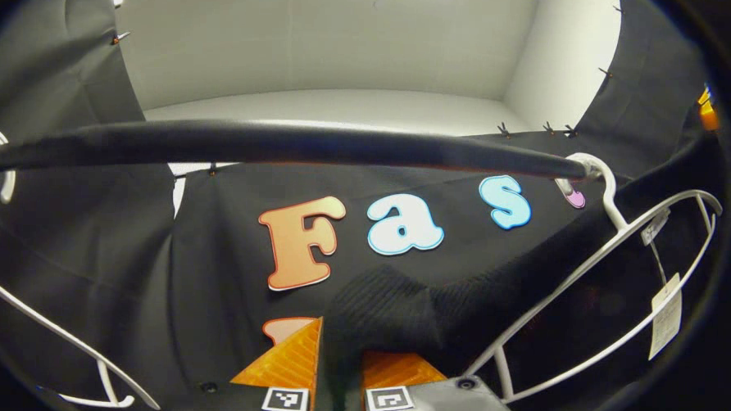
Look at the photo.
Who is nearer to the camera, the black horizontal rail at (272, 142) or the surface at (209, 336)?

The black horizontal rail at (272, 142), I think.

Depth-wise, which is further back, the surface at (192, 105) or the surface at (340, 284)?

The surface at (192, 105) sits farther back.

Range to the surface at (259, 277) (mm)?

718 mm from the camera.

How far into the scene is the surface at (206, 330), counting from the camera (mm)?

The depth is 579 mm.

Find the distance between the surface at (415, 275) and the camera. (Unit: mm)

About 738 mm from the camera.

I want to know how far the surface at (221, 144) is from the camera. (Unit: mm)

That's 86 mm.

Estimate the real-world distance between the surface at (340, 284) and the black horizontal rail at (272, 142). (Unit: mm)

692 mm or so.

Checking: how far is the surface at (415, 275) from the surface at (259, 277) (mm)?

Looks like 466 mm.

